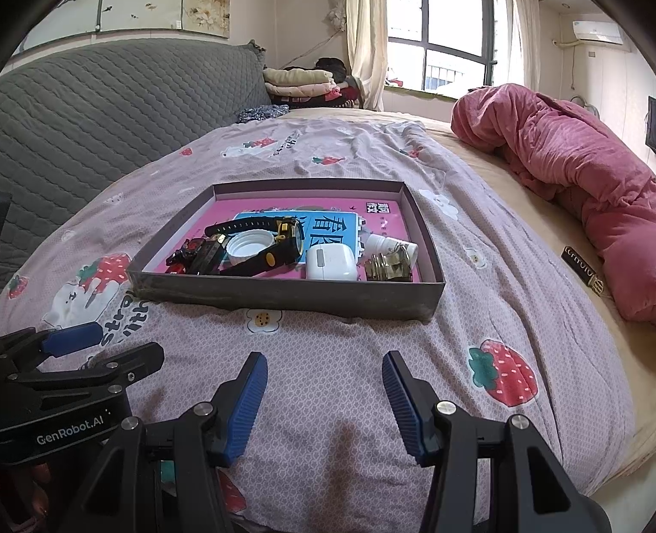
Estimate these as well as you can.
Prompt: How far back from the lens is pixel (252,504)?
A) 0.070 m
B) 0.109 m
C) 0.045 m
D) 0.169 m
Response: B

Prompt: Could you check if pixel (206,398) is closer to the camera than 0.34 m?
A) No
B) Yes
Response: B

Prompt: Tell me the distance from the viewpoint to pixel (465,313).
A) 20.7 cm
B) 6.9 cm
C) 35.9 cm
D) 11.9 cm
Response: A

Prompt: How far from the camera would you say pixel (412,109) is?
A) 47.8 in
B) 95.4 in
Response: B

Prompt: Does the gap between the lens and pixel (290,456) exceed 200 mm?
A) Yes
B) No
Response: B

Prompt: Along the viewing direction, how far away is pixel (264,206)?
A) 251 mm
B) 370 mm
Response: B

